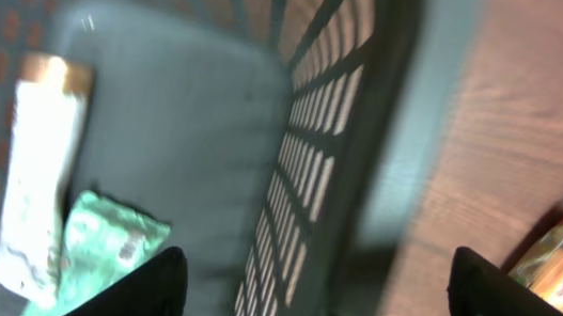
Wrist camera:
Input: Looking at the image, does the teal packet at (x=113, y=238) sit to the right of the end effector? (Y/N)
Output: N
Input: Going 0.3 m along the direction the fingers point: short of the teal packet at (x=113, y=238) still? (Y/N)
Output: N
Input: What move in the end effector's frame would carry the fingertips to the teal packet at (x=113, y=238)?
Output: 0.181 m to the left, then 0.142 m down, then 0.171 m forward
